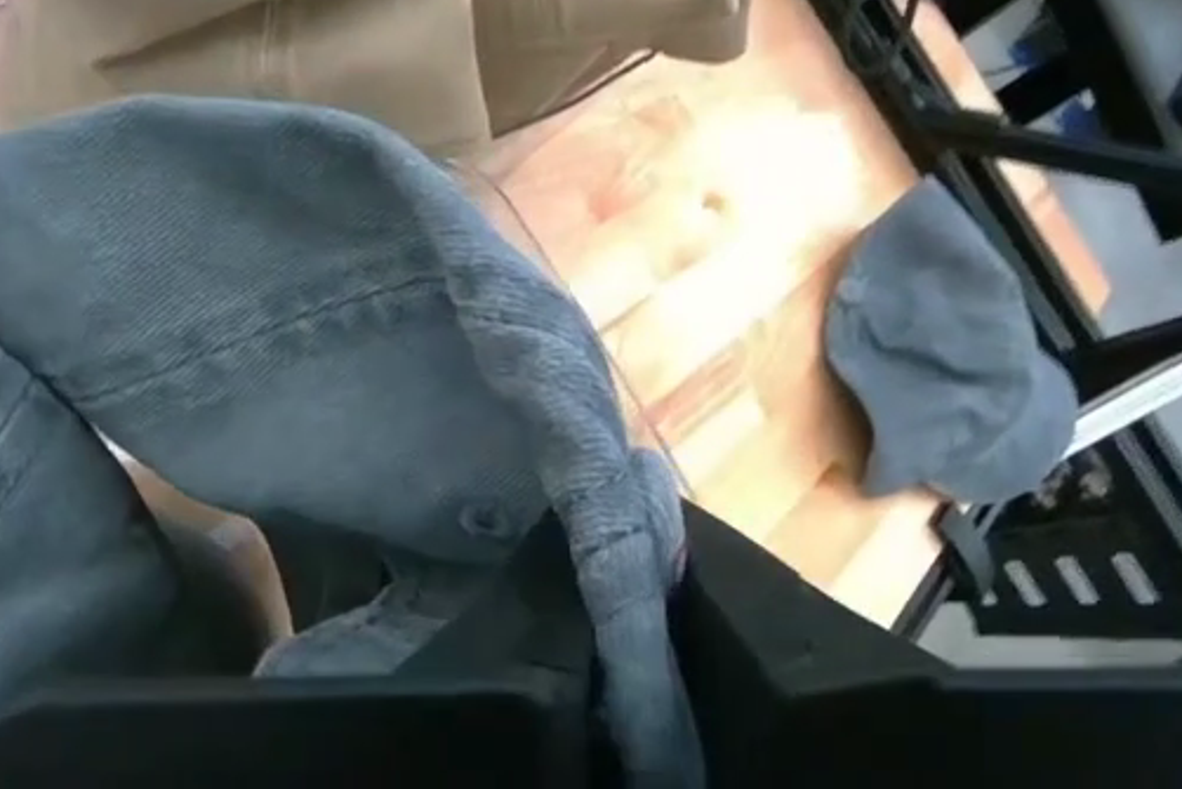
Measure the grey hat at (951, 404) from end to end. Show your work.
Real size ≈ 18.9 cm
Edge pixels: (864, 234), (1000, 500)
Apparent size = √((1000 − 864)² + (500 − 234)²) = 299 px
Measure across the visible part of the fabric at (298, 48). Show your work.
Real size ≈ 21.5 cm
Edge pixels: (5, 48), (742, 48)
Apparent size = 742 − 5 = 737 px
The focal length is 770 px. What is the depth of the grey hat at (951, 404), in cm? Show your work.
Depth = focal length × real size ÷ apparent size = 770 × 18.9 ÷ 299 = 48.7 cm
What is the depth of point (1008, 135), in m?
0.533
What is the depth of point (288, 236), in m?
0.110
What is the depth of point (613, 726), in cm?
7.2
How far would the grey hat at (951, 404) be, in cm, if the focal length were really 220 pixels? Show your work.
Depth = focal length × real size ÷ apparent size = 220 × 18.9 ÷ 299 = 13.9 cm
